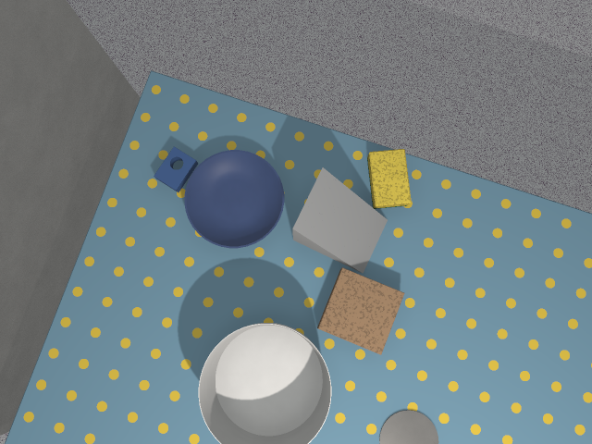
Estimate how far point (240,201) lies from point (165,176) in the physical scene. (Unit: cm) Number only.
13.4

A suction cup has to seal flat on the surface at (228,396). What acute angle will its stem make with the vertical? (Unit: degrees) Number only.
0

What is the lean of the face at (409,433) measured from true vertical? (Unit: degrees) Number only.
90

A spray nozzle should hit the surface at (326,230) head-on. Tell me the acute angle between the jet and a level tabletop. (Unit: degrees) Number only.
42

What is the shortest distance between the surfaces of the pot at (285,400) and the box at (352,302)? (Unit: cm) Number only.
2.3

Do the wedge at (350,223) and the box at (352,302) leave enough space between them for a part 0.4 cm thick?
yes

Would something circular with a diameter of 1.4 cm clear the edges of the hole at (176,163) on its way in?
yes

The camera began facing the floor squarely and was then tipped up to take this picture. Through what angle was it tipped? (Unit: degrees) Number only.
8

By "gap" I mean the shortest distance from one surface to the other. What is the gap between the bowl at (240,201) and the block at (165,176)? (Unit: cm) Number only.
1.2

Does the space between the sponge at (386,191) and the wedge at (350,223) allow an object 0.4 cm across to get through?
yes

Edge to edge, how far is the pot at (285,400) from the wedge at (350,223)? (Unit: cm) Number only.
13.2

